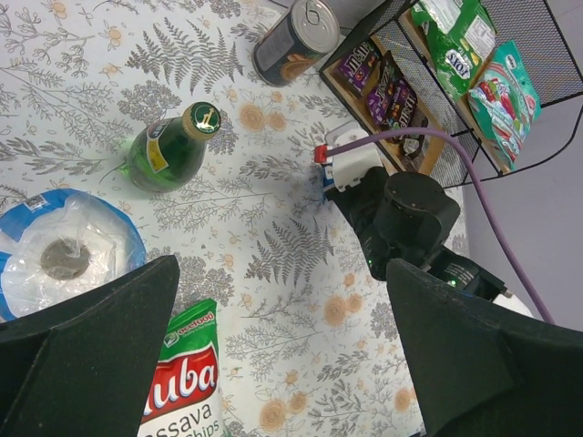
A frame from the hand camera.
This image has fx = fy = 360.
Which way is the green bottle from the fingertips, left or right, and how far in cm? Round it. left: 10cm
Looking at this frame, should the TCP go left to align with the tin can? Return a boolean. false
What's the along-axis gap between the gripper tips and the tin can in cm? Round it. 37cm
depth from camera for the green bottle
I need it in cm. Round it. 31cm
